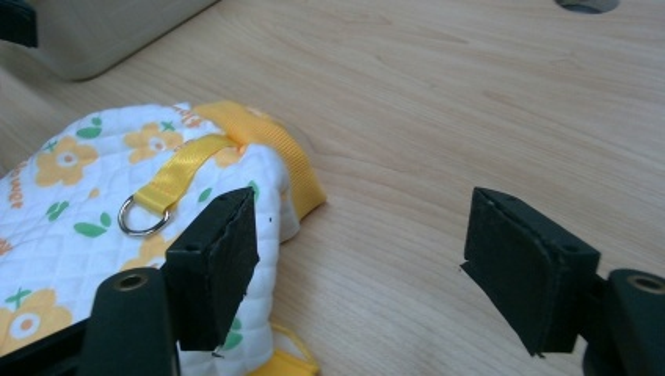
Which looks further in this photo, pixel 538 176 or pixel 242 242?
pixel 538 176

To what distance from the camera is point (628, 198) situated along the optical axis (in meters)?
0.181

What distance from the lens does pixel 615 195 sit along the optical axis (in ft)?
0.599

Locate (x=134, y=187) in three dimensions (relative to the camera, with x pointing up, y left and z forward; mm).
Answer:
(0, 92, 158)

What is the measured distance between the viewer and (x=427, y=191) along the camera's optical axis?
198 millimetres

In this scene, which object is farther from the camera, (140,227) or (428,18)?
(428,18)

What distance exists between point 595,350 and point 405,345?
0.324ft

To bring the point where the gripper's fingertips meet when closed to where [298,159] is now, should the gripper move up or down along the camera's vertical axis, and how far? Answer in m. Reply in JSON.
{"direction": "up", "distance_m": 0.022}

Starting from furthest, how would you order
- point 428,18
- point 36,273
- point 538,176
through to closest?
1. point 428,18
2. point 538,176
3. point 36,273

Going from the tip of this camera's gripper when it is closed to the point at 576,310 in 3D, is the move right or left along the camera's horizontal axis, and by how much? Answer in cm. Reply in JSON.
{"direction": "right", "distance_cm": 4.0}

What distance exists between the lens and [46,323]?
0.397 ft

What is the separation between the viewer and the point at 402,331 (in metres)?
0.156

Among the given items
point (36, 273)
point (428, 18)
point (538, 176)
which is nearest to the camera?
point (36, 273)

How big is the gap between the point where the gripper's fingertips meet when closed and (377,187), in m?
0.094

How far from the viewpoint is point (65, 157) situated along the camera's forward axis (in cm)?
17.6

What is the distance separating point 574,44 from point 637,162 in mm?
118

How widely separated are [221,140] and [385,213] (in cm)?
9.6

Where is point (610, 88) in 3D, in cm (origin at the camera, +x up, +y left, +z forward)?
(6.7, -18.9, 22.9)

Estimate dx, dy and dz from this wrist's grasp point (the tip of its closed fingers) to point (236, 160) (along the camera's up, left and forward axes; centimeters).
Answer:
(1.9, 5.2, 4.2)

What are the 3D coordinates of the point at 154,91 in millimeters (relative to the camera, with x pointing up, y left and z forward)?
(82, 151, 289)

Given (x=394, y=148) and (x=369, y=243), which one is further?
(x=394, y=148)

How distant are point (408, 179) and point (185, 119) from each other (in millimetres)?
131

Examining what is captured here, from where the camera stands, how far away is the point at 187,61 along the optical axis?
312 mm

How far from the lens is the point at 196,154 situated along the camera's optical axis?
0.160 m

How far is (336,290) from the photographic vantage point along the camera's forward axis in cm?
17.1

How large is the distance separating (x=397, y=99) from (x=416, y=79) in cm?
2.7

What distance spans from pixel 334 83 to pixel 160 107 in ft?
0.426
